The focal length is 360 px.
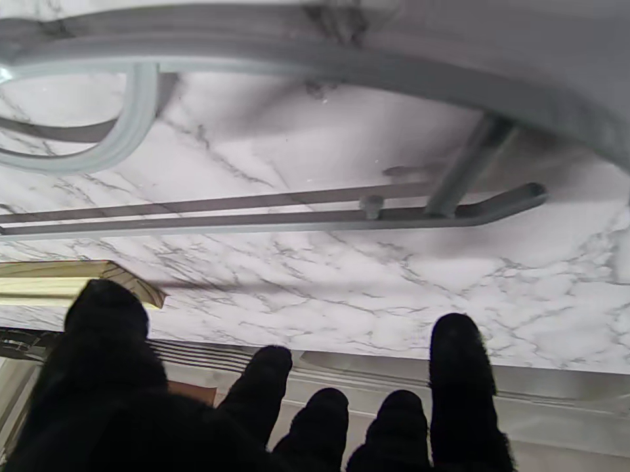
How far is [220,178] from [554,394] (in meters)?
0.520

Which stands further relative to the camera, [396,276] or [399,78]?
[396,276]

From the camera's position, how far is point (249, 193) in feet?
0.574

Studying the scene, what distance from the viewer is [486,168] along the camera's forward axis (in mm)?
146

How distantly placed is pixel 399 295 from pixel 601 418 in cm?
38.6

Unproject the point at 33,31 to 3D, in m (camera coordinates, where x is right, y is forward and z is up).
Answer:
(-0.089, 0.108, 0.064)

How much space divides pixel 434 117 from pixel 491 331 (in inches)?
10.36

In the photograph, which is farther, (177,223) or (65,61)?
(177,223)

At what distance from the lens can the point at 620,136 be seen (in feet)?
0.402

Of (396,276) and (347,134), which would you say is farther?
(396,276)

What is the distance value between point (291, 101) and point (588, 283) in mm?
214

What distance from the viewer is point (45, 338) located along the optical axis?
61.2 centimetres

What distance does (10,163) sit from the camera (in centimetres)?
16.7

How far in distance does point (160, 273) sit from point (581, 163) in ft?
0.906

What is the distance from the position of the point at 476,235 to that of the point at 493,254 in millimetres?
25

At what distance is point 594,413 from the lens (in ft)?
1.499

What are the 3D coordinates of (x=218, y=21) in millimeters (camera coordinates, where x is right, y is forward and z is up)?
(-27, 102, 61)

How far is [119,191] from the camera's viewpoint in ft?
0.600

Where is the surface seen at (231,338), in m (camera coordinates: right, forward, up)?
(-0.114, 0.476, -0.140)

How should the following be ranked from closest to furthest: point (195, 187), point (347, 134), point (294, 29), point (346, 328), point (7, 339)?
point (294, 29)
point (347, 134)
point (195, 187)
point (346, 328)
point (7, 339)

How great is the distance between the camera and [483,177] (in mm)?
149

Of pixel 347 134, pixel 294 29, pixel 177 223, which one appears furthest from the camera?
pixel 177 223

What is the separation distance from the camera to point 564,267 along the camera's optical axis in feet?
0.695
